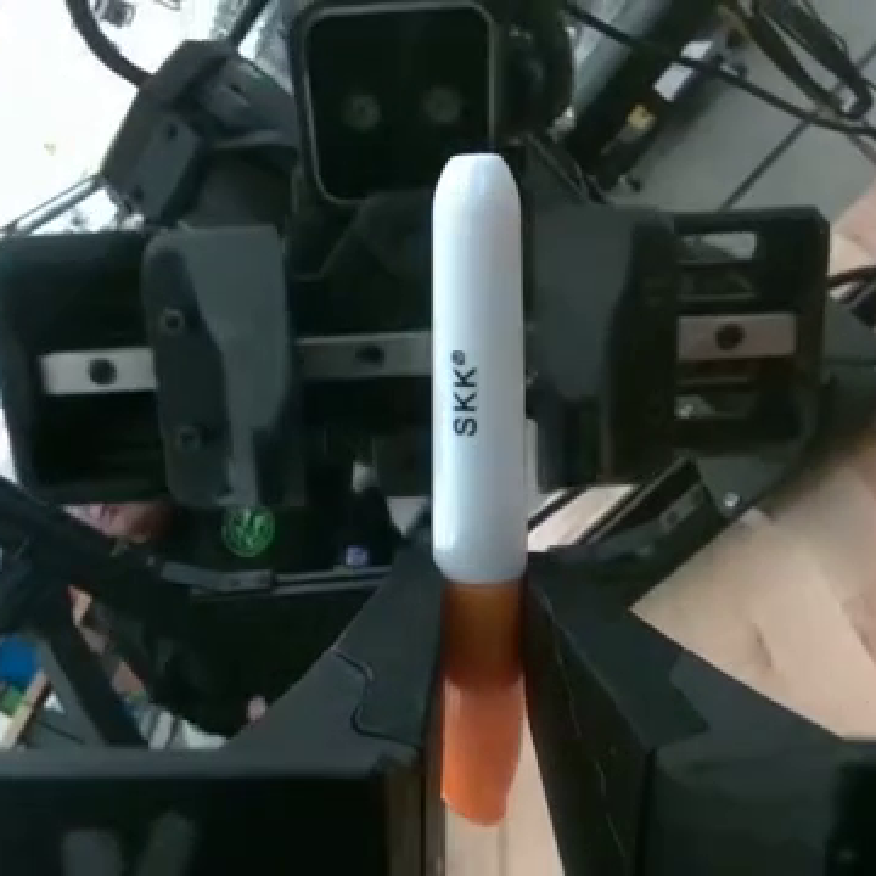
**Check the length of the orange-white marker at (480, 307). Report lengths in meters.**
0.083

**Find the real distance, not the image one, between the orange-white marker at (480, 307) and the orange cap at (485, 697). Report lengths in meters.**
0.048

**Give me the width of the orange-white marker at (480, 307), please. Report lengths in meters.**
0.012

